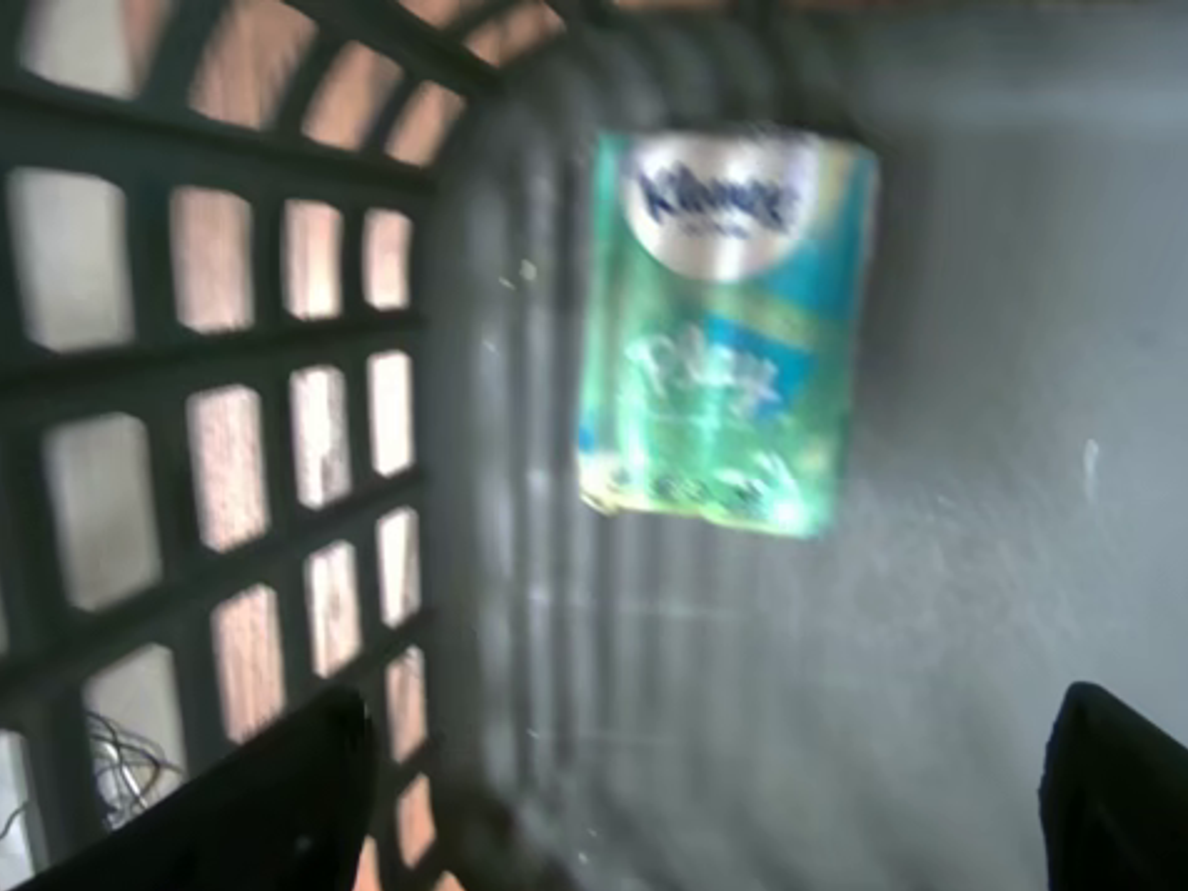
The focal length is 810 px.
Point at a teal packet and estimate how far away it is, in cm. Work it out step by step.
Position in the image: (735, 213)
Endpoints: (694, 514), (740, 132)
Span in pixels = √((740 - 694)² + (514 - 132)²) = 385 px
Physical span ≈ 7.3 cm
Depth = focal length × physical span / span in pixels = 810 × 7.3 / 385 = 15.4 cm
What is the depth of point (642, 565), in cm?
20.0
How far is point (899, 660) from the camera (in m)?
0.19
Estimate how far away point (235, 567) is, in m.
0.13
